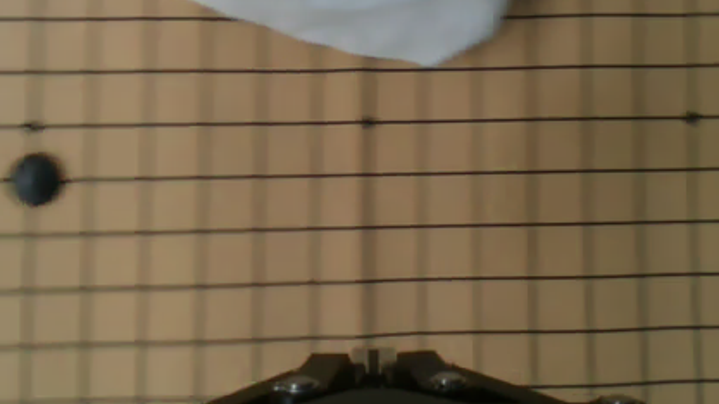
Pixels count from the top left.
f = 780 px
The black stone at (35, 178) is approximately 21 millimeters in width.
